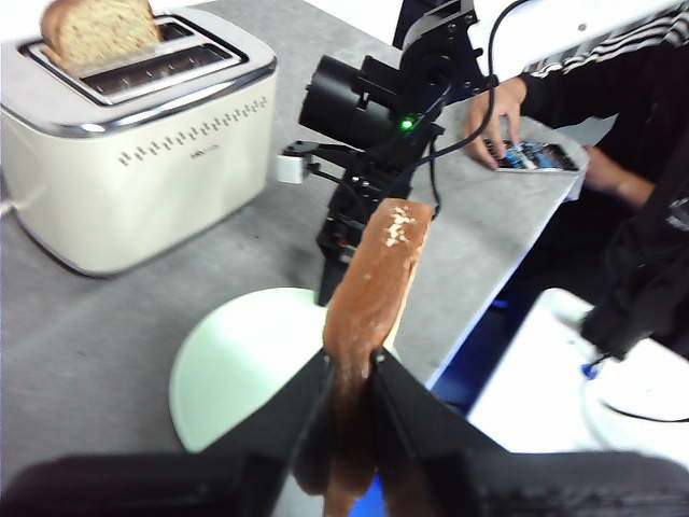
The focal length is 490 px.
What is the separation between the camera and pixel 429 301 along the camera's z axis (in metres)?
0.559

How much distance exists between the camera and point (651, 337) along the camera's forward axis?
0.583m

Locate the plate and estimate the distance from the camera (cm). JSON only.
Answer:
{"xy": [242, 360], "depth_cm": 44.8}

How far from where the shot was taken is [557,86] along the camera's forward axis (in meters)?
0.956

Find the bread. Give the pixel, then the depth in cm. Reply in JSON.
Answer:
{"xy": [370, 280], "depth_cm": 12.5}

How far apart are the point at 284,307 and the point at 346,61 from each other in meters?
0.623

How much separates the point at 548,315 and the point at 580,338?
43 millimetres

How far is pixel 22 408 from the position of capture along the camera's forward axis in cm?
38.8

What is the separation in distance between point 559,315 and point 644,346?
9.8cm

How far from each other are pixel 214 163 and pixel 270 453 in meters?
0.442

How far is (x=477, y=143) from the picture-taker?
782mm

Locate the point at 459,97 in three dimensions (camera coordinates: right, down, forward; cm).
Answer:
(8.5, -13.0, 39.3)

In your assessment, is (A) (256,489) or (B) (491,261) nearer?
(A) (256,489)

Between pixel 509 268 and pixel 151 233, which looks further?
pixel 509 268

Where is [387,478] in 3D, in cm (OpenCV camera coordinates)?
(0.7, 4.7, 10.4)

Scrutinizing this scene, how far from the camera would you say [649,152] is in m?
0.892

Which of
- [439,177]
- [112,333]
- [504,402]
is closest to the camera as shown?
[112,333]

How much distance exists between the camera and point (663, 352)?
0.567 m

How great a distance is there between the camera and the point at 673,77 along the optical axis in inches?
32.08
